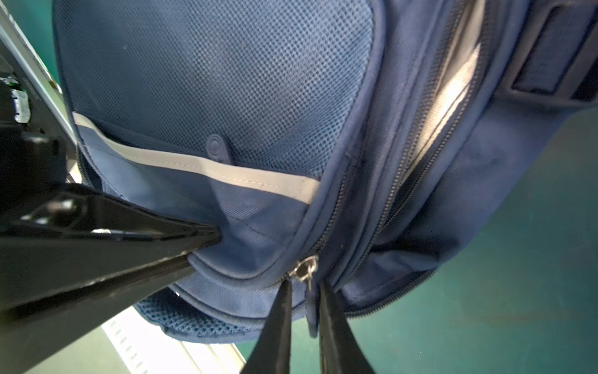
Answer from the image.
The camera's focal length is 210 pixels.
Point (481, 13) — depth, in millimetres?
Roughly 73 millimetres from the viewpoint.
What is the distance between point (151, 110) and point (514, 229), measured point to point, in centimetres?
Just about 24.3 centimetres.
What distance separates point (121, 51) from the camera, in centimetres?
Looks like 11.1 centimetres.
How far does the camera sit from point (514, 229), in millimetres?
149 millimetres.
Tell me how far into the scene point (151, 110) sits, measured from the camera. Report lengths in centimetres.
It's 11.0 centimetres away.
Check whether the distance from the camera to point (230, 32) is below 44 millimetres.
no
